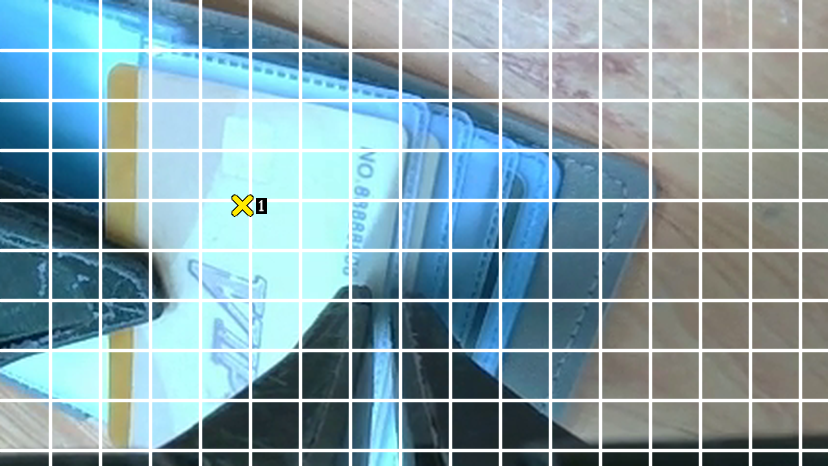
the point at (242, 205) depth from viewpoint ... 6 in
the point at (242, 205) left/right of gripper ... left
